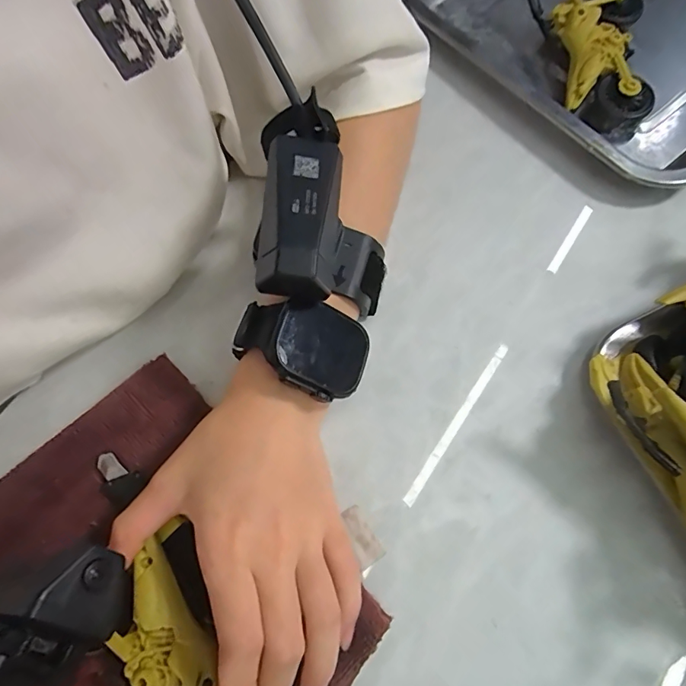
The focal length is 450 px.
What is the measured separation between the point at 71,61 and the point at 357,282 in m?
0.147

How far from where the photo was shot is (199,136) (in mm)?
228

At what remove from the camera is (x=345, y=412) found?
0.851 feet

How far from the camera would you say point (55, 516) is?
0.242m

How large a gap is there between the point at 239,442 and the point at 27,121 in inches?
6.05

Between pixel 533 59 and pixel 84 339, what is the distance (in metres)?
0.361

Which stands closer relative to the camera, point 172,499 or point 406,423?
point 172,499

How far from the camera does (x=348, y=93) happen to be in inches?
9.66

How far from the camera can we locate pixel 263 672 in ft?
0.598

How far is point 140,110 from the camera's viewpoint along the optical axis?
0.694 ft

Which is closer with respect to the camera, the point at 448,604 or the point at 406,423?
the point at 448,604

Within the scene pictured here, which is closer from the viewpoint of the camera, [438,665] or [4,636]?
[4,636]

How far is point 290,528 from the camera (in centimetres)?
20.0

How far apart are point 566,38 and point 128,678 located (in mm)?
459

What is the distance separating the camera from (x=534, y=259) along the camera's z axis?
279 mm

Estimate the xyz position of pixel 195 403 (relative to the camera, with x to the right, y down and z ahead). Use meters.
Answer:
(-0.082, 0.035, 0.254)

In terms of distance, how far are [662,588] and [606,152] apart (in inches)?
10.03

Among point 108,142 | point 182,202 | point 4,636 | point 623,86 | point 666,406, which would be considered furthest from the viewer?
point 623,86

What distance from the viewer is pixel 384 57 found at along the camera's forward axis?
0.246 meters

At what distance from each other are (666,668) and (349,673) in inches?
5.86

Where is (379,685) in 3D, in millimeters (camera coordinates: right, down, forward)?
(18, 165, 209)

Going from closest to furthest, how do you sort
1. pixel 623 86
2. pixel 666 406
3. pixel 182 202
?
pixel 666 406 → pixel 182 202 → pixel 623 86

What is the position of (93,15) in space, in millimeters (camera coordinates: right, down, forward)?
(-95, -125, 183)
